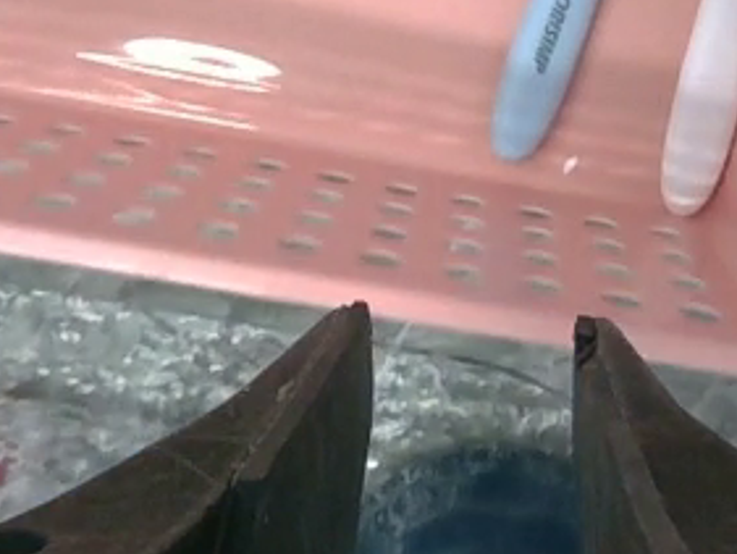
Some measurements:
Depth of pixel (87,284) from the viewer in cm? Roughly is fine.
29cm.
Estimate how far from the lens pixel (305,481) is. Answer in cm. Roughly is fine.
10cm.
If I'm looking through this camera, how far away is pixel (397,90) in cm? Roughly is fine.
27cm.
Between pixel (150,32) and pixel (473,261), which is further from where the shot was taken?
Pixel (150,32).
What's the distance from my viewpoint to pixel (646,103) in cm? Roughly is fine.
26cm.
Depth estimate for pixel (77,153), please. Answer in cm. Roughly is fine.
25cm.
